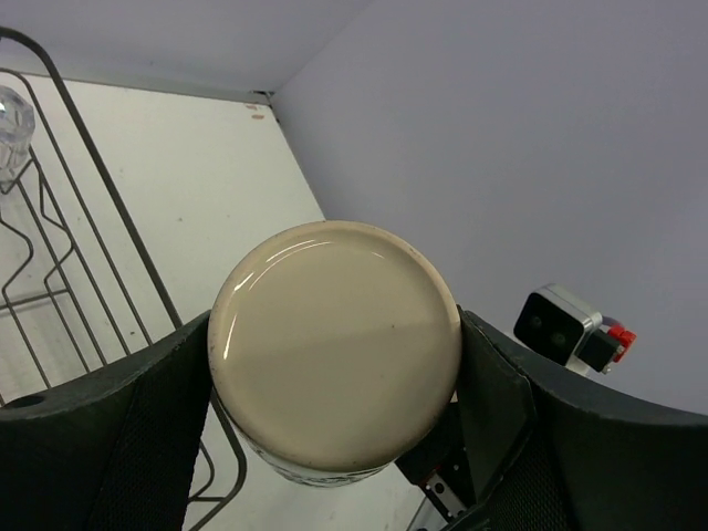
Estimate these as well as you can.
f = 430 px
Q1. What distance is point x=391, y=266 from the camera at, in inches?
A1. Its depth is about 5 in.

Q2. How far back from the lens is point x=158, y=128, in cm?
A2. It's roughly 56 cm from the lens.

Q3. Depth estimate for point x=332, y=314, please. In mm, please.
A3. Looks like 123 mm.

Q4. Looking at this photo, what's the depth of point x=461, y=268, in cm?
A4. Roughly 73 cm.

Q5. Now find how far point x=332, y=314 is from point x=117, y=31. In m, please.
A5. It's about 0.56 m.

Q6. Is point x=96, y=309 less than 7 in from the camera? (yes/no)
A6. No

